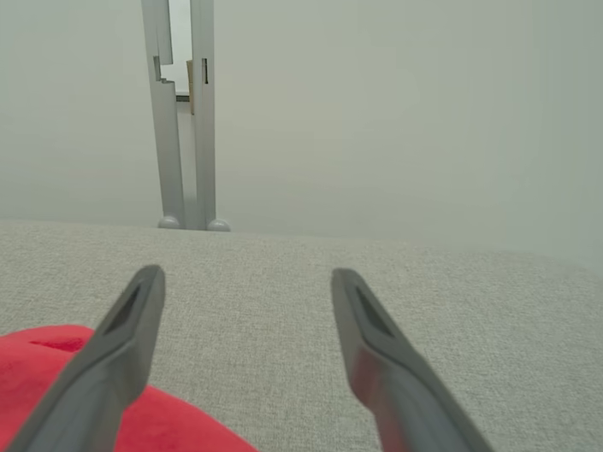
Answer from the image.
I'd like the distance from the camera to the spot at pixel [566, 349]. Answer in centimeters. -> about 31.7cm
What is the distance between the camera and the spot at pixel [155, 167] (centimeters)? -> about 68.8cm
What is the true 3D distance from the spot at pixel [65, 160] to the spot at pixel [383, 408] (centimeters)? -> about 73.5cm
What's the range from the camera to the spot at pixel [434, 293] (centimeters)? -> about 36.1cm
